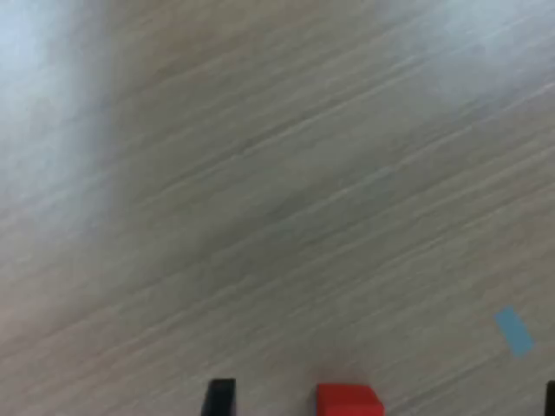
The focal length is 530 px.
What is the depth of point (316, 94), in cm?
24.9
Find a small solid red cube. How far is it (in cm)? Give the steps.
Position in the image: (338, 399)
Opposite edges: (316, 399), (378, 399)
Size in the image = 378 - 316 = 62 px
Actual size ~ 2.7 cm
Depth = focal length * actual size / size in the image = 530 * 2.7 / 62 = 23.1 cm
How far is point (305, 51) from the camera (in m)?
0.248
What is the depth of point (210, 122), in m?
0.246
